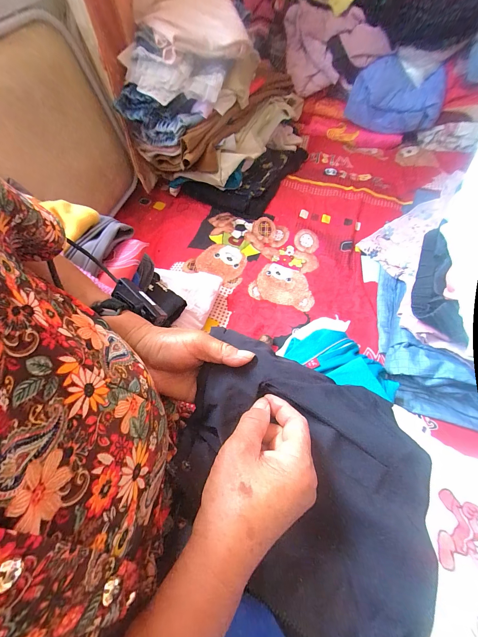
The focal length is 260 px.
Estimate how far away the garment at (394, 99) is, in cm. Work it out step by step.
Opposite edges: (348, 95), (445, 95)
Physical size ≈ 28.8 cm
Apparent size = 445 − 348 = 97 px
Distance = focal length × physical size ÷ apparent size = 260 × 28.8 ÷ 97 = 77.2 cm
